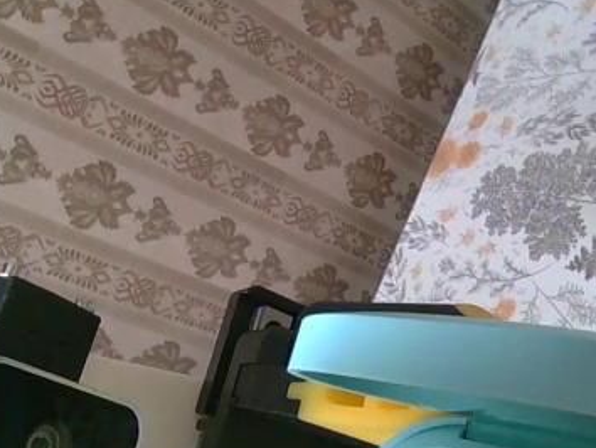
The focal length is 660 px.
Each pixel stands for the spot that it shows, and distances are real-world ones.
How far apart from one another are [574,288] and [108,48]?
0.464m

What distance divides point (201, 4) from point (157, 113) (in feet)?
0.382

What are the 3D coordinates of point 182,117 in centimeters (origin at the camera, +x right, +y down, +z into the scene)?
(-11.4, -10.6, 66.6)

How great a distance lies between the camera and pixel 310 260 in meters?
0.748

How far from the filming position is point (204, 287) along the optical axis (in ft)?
2.288

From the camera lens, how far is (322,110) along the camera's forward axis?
2.400ft

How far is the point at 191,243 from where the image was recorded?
68.5 centimetres

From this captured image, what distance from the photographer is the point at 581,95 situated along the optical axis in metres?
0.567

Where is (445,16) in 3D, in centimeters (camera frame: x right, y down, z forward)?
(17.7, -24.8, 78.6)

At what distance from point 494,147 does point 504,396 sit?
0.596 metres

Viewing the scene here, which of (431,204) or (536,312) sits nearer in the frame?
(536,312)

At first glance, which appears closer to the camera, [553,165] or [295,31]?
[553,165]

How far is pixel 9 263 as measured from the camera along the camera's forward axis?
61.3 centimetres

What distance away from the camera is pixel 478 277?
58.3 centimetres

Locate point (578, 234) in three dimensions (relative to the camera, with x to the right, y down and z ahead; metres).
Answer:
(0.223, 0.009, 0.510)

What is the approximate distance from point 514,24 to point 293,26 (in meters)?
0.233

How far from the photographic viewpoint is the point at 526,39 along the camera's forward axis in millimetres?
662

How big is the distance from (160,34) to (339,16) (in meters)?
0.200

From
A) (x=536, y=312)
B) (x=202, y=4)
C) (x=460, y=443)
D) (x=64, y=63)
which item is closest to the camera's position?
(x=460, y=443)

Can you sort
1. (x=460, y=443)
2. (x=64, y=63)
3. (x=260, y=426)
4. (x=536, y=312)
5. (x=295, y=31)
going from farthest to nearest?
(x=295, y=31), (x=64, y=63), (x=536, y=312), (x=260, y=426), (x=460, y=443)

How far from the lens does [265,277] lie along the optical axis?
727 mm

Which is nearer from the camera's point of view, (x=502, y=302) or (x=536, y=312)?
(x=536, y=312)

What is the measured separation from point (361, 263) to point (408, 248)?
103mm
